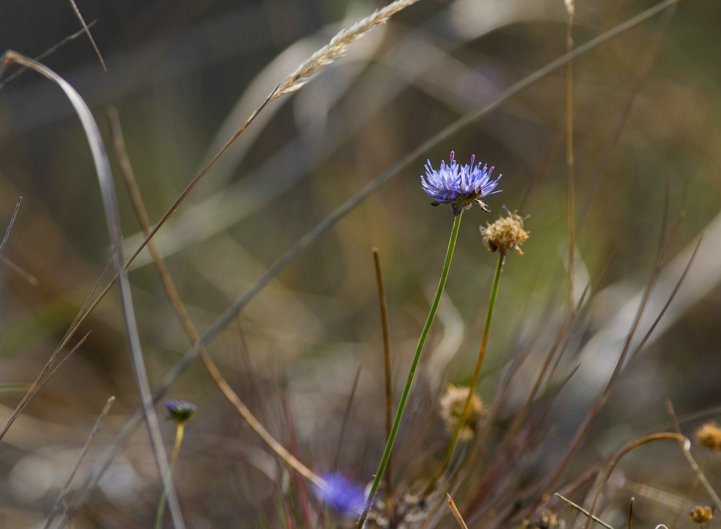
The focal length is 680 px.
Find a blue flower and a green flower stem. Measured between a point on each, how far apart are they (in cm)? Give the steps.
Blue flower: at (459, 184), depth ~ 16.5 cm
Green flower stem: at (412, 372), depth ~ 15.8 cm
Difference in the image plane ~ 4.6 cm
Depth difference = 16.5 - 15.8 = 0.7 cm
Total distance = sqrt(difference in the image plane**2 + depth difference**2) = sqrt(4.6**2 + 0.7**2) = 4.7 cm
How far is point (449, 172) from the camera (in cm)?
16.7
